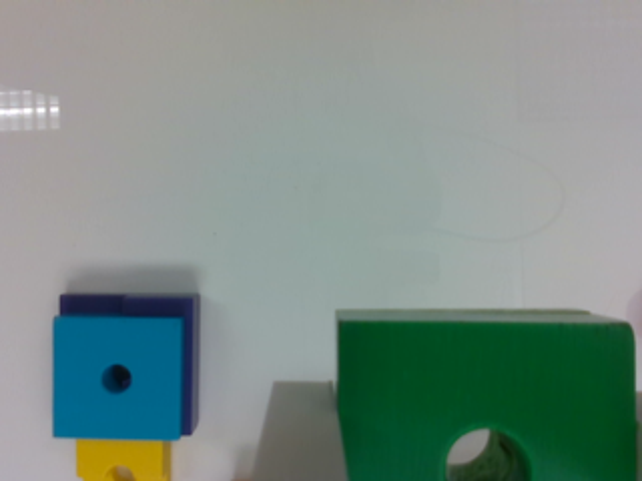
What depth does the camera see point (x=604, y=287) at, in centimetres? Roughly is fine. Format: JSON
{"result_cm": 36}
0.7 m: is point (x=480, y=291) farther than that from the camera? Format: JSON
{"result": false}
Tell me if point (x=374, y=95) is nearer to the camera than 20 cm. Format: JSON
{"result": false}
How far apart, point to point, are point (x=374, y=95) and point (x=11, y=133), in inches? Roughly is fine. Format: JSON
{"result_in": 8}
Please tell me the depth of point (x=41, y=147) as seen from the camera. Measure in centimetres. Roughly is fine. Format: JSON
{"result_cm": 36}
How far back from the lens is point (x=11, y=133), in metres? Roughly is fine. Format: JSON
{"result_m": 0.36}
